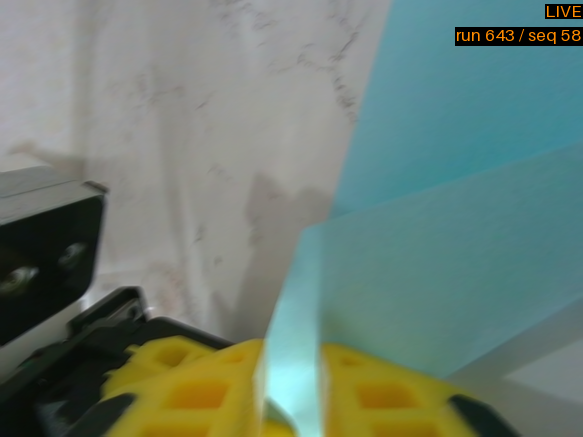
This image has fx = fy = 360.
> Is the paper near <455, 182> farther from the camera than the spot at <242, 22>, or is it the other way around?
the spot at <242, 22>
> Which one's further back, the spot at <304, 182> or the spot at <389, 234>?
the spot at <304, 182>
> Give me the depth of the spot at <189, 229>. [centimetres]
21.0 cm
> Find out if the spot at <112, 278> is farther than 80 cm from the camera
no
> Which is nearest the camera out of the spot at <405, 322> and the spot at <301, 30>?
the spot at <405, 322>
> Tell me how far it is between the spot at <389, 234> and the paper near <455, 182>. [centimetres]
1.8 cm
